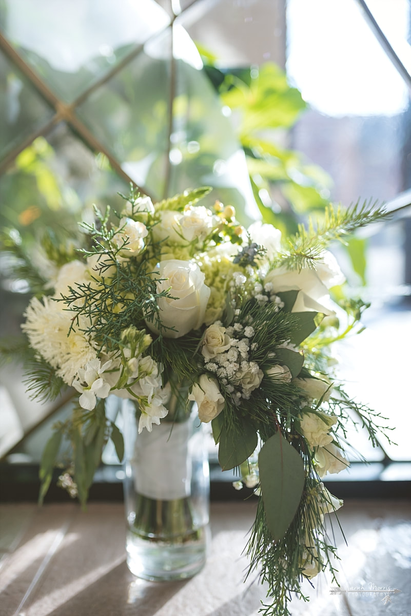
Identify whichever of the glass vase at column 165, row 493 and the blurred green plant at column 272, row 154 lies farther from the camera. The blurred green plant.
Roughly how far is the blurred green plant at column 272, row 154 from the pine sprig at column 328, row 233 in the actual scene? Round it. Around 35 cm.
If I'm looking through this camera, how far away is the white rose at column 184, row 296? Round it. Around 63 cm.
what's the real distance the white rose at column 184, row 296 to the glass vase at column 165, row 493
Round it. Around 25 cm.
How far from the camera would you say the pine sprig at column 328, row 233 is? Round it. Around 69 cm.
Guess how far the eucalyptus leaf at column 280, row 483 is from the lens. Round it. Around 61 cm.
